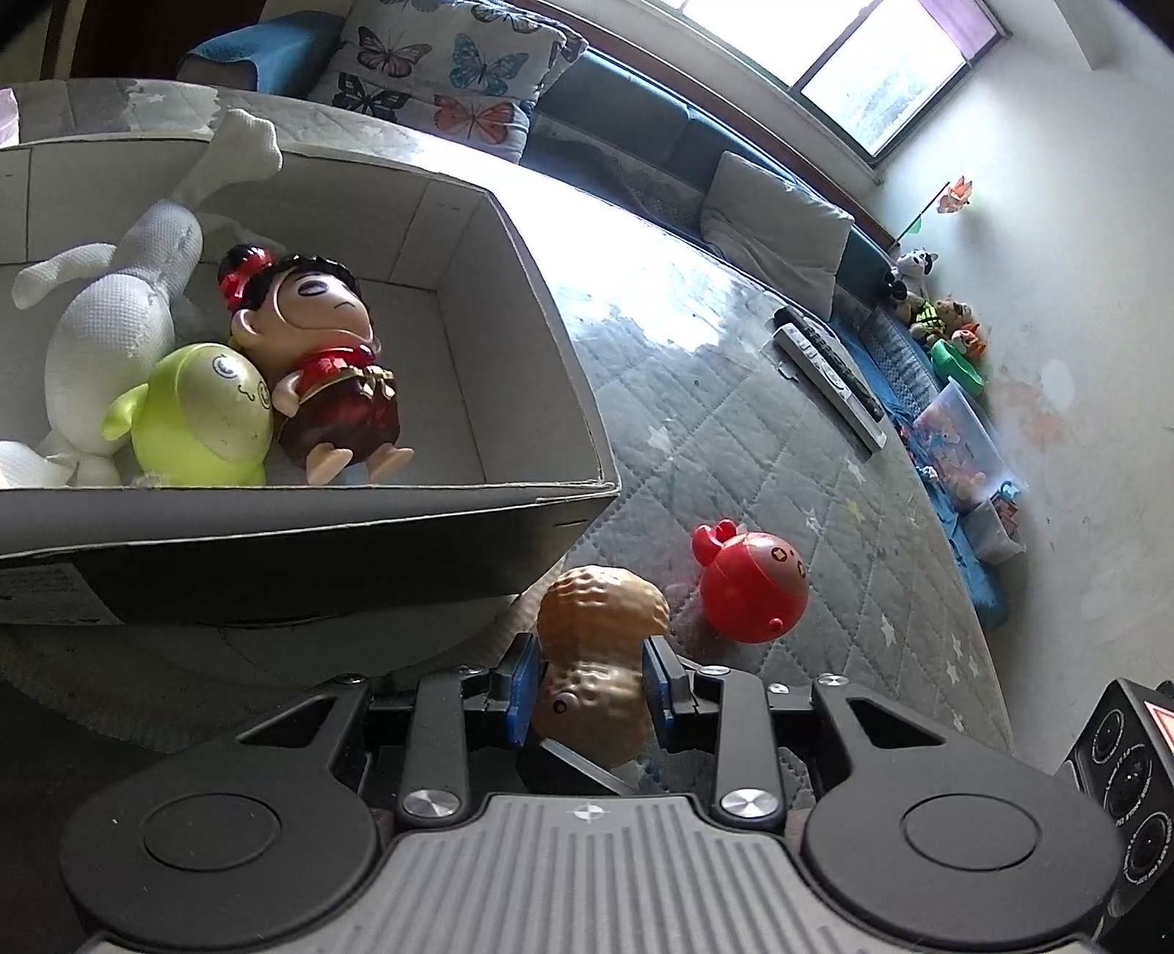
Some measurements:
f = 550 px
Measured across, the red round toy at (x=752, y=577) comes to 0.046 metres.
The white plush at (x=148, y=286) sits 0.123 metres from the camera.
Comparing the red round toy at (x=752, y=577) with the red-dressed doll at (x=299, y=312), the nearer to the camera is the red-dressed doll.
